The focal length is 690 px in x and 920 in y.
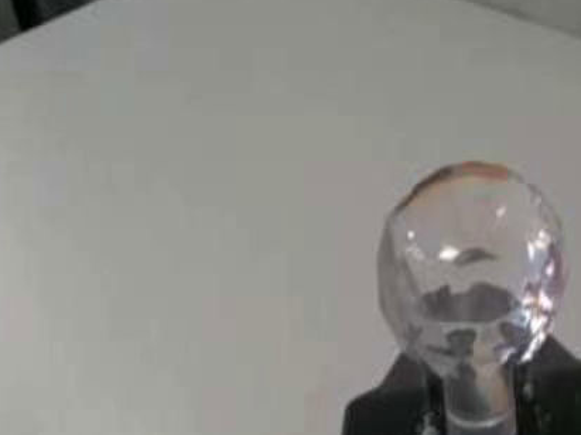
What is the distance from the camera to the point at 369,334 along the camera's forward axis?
21.0 centimetres

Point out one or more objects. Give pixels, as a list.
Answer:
- clear round knob [471, 271]

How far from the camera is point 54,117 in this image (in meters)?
0.381

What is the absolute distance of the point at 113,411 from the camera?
0.218 m

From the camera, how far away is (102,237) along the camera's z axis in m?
0.289

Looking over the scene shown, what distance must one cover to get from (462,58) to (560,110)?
0.062 metres

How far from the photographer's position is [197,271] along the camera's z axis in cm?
25.6

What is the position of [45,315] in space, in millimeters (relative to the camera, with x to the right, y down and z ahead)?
(-83, 26, 263)

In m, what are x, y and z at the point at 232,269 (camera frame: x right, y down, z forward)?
(-0.019, 0.014, 0.251)

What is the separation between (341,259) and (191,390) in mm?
59

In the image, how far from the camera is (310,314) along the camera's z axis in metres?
0.223

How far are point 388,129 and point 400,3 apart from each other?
105 mm

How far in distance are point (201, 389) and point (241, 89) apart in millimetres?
161

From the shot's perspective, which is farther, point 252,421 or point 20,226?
point 20,226

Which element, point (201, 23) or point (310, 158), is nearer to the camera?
point (310, 158)

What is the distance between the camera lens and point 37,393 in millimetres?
234

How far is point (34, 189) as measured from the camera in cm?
33.3
